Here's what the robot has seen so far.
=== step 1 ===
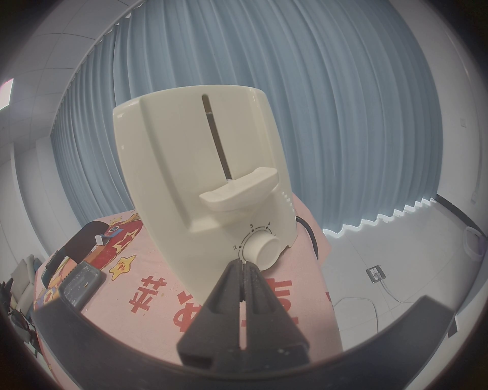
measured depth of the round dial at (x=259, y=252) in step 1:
8 cm
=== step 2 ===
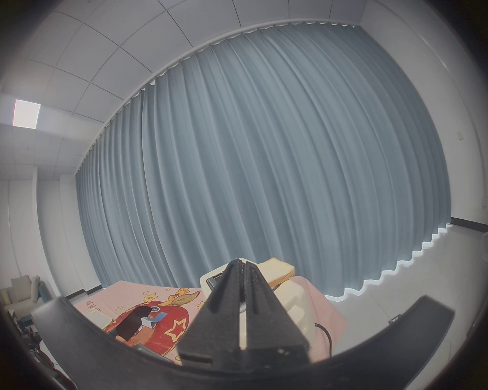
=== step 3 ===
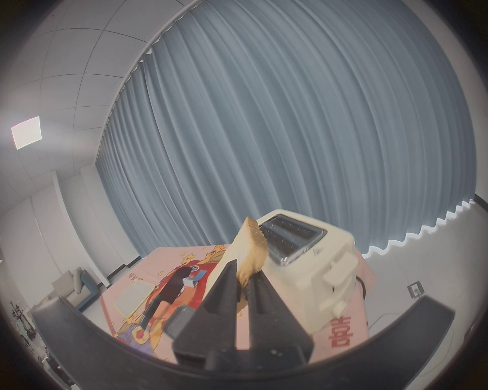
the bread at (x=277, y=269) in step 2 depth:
20 cm
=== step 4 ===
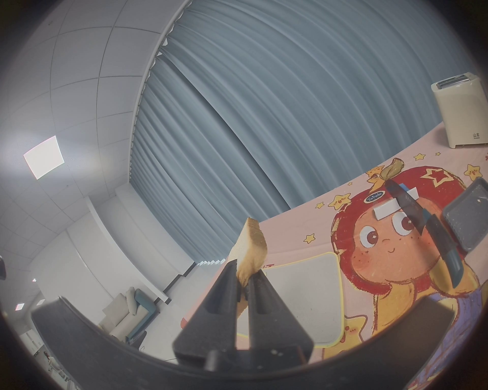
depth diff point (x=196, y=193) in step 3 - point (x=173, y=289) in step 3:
84 cm
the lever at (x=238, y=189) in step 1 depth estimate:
7 cm
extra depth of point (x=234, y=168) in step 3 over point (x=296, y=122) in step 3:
22 cm
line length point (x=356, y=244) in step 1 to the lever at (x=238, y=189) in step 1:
122 cm
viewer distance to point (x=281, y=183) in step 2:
89 cm
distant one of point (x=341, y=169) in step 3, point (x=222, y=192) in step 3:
point (x=222, y=192) in step 3
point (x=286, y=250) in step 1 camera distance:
13 cm
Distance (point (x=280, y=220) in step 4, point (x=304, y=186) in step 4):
54 cm
